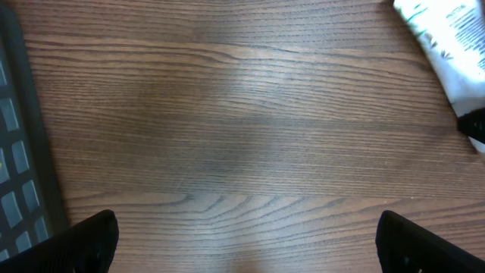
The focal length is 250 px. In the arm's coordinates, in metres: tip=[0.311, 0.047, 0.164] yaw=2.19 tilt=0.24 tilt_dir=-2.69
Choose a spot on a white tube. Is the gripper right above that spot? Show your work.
White tube: pixel (445, 22)
Spot straight below the gripper: (235, 133)
Error right in the picture ≈ 0.196 m
Error up in the picture ≈ 0.112 m
Picture right, in the arm's axes = (cos(yaw), sin(yaw)) = (cos(2.19), sin(2.19)) = (-0.580, 0.814)
Picture up, in the arm's axes = (-sin(yaw), cos(yaw)) = (-0.814, -0.580)
Move = error right × picture right + error up × picture up = 0.196 × (-0.580, 0.814) + 0.112 × (-0.814, -0.580) = (-0.205, 0.095) m
Target = tip + move = (0.311, 0.047) + (-0.205, 0.095) = (0.106, 0.142) m
Distance to move = √((-0.205)² + 0.095²) = 0.226 m
Lined up (within 0.02 m)? 0.226 ≥ 0.02, so no
